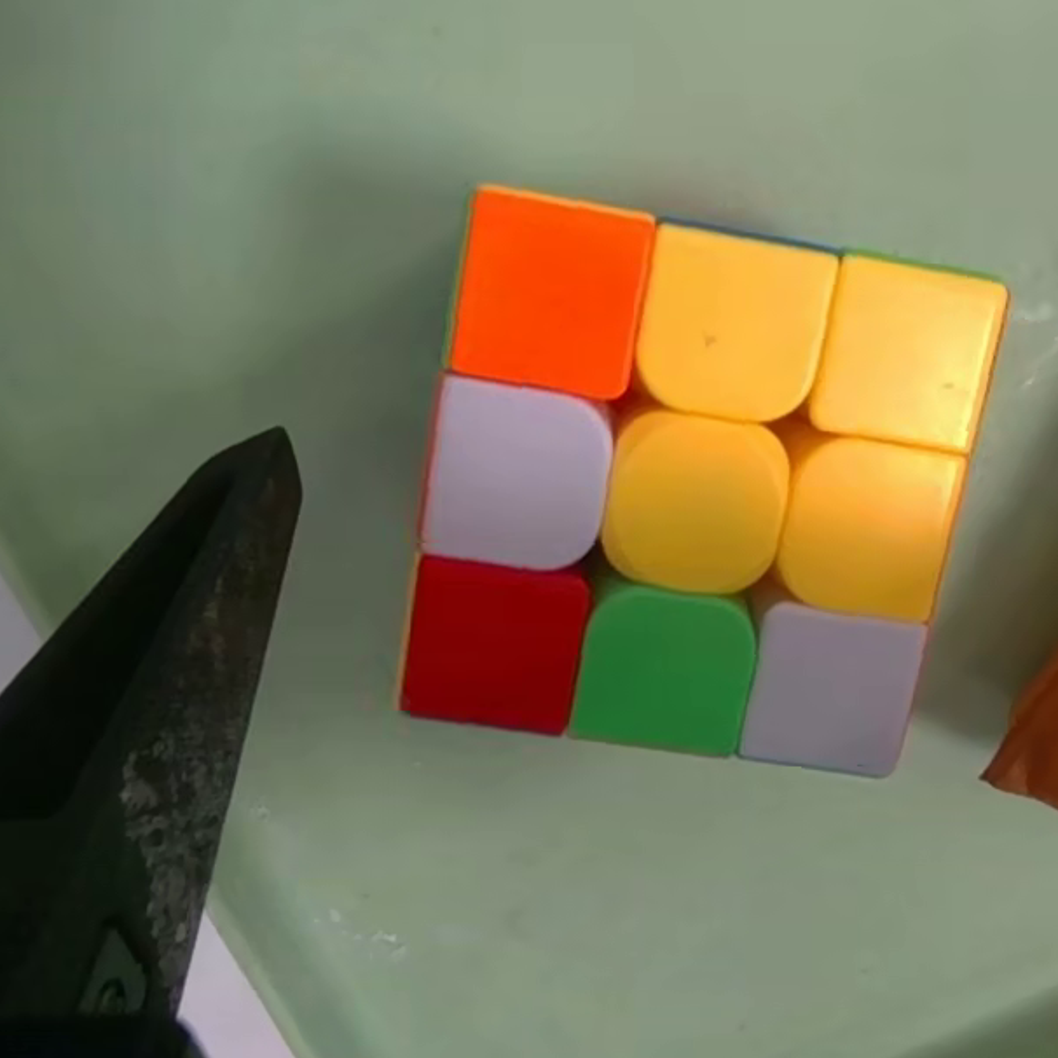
Question: How far from the camera would you say the puzzle cube located at (702,482) is, in inches?
Answer: 5

Question: I'm curious how wide the puzzle cube located at (702,482) is. [inches]
Answer: 2

